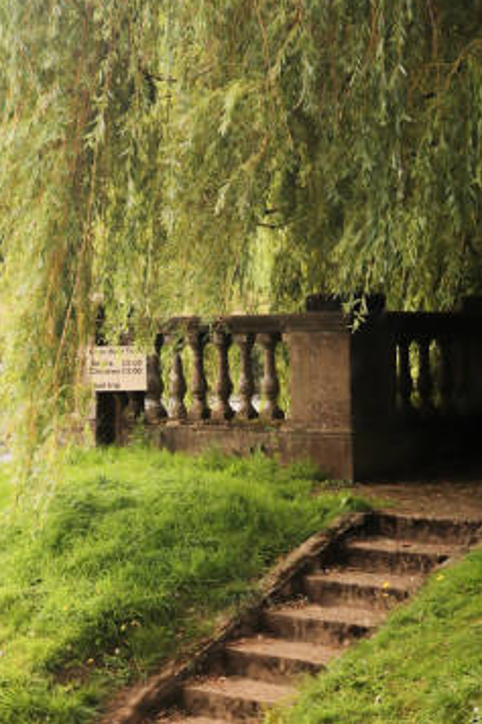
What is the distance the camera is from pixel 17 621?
8.54 m

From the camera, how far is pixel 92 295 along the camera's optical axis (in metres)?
9.00

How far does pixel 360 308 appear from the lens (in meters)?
9.83

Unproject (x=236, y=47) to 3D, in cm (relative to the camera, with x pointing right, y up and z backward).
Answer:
(-3, 203, -845)

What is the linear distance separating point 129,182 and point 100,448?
149 inches

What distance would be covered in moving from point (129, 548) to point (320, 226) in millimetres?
2603

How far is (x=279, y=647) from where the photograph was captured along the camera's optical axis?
794 cm

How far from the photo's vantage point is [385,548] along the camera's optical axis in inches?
345

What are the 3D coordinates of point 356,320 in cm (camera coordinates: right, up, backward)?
(84, 30, -943)

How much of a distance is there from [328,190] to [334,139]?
0.36 m

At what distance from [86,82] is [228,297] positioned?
6.90ft

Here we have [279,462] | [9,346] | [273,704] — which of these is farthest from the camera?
[279,462]

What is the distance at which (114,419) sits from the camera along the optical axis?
11840mm

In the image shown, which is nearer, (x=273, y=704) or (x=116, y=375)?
(x=273, y=704)

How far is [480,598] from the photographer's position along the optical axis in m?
7.46

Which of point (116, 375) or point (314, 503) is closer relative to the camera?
point (314, 503)

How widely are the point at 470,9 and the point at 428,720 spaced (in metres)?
4.44

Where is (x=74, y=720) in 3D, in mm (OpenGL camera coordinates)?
(-983, -2115, -7546)

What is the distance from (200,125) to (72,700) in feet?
12.0

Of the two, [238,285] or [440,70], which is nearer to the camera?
[440,70]

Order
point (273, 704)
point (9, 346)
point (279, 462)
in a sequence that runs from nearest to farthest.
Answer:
1. point (273, 704)
2. point (9, 346)
3. point (279, 462)

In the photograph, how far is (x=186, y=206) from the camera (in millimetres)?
8784

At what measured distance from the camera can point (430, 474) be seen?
10.7 metres
